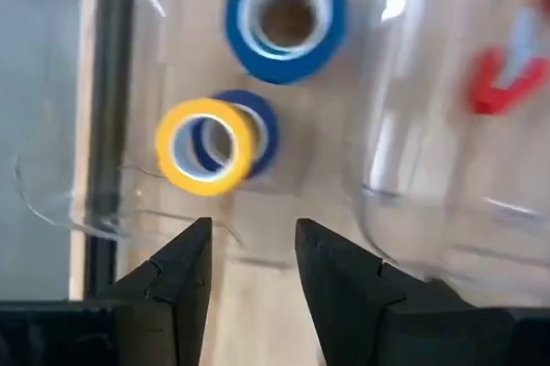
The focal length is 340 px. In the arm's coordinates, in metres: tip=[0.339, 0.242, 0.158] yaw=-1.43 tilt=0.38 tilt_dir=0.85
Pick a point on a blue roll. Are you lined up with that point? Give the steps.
Blue roll: pixel (258, 122)
Spot straight below the gripper: (292, 192)
Error right in the picture ≈ -0.020 m
Error up in the picture ≈ 0.051 m
Picture right, in the arm's axes = (cos(yaw), sin(yaw)) = (cos(-1.43), sin(-1.43)) = (0.140, -0.990)
Picture up, in the arm's axes = (-sin(yaw), cos(yaw)) = (0.990, 0.140)
Move = error right · picture right + error up · picture up = -0.020 · (0.140, -0.990) + 0.051 · (0.990, 0.140) = (0.048, 0.027) m
Goal = tip + move = (0.339, 0.242) + (0.048, 0.027) = (0.387, 0.269) m
Distance to move = √(0.048² + 0.027²) = 0.055 m
Lined up (within 0.02 m)? 0.055 ≥ 0.02, so no
